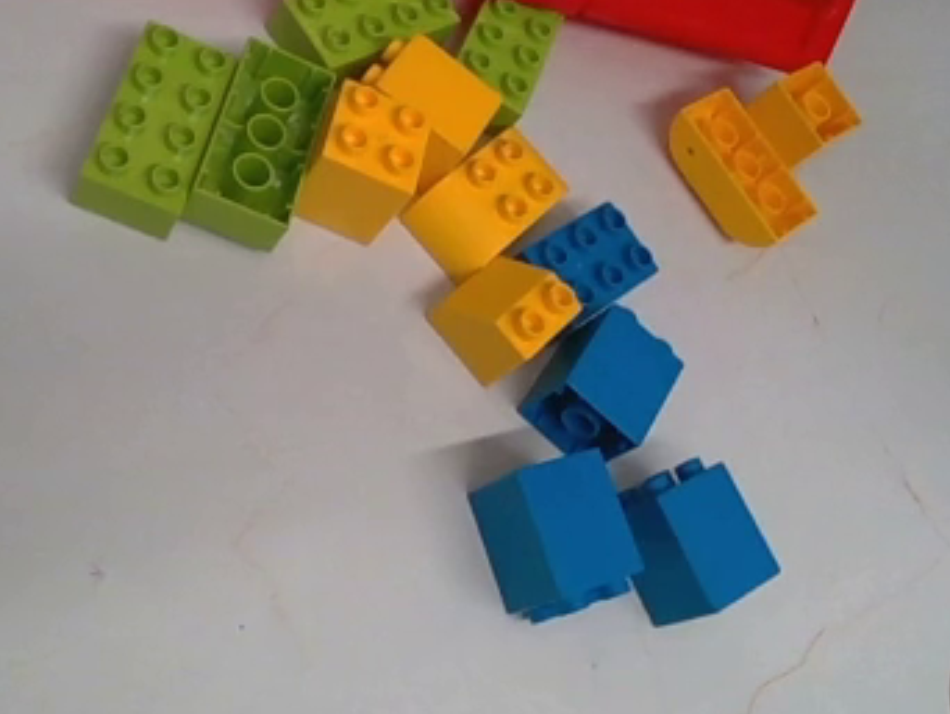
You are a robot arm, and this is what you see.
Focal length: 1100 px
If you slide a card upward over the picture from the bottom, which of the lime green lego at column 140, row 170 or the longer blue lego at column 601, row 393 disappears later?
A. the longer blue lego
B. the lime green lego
B
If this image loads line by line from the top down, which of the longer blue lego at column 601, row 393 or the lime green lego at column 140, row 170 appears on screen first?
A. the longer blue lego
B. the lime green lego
B
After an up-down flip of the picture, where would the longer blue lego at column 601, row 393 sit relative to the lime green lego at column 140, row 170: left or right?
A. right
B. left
A
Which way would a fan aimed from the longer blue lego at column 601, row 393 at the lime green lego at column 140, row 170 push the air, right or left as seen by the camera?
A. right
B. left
B
